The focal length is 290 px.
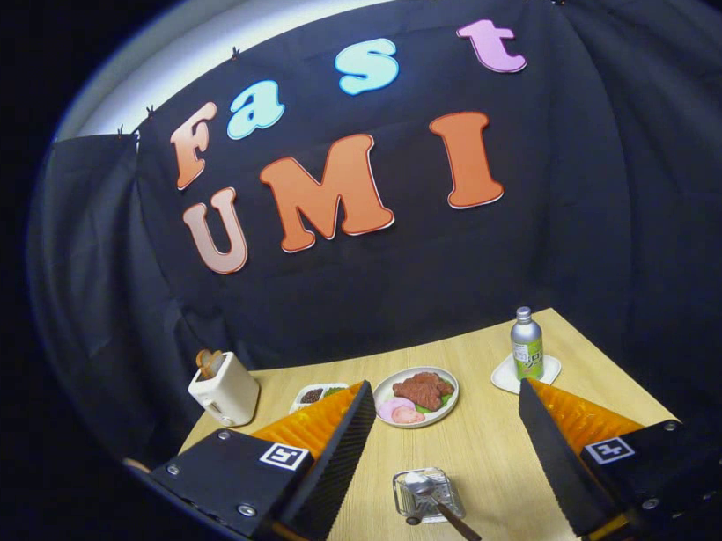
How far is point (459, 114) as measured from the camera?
669 millimetres

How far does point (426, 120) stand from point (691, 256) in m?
0.867

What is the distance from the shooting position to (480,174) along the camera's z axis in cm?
71.0

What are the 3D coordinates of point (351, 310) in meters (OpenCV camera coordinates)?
(-0.032, 0.138, 0.886)

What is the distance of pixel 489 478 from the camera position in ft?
0.967

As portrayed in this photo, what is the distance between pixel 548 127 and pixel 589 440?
92.4 cm

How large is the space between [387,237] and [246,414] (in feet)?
2.261

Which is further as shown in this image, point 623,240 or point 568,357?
point 623,240

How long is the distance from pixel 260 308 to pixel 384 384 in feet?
1.738

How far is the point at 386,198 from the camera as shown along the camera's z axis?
0.771 meters

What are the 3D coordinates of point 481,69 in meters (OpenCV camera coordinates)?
(0.297, -0.701, 0.606)

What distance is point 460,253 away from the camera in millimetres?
780

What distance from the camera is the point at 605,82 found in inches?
18.59

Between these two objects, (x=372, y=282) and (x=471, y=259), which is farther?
(x=372, y=282)

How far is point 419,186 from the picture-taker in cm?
74.6

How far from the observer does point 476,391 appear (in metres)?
0.528

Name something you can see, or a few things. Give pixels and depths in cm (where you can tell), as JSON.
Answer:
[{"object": "small tray", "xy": [316, 394]}, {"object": "toaster", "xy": [225, 389], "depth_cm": 61.6}, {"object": "wire cutlery holder", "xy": [427, 494]}, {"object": "bottle", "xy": [526, 344], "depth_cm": 43.4}, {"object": "coaster", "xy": [505, 376], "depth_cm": 51.8}]
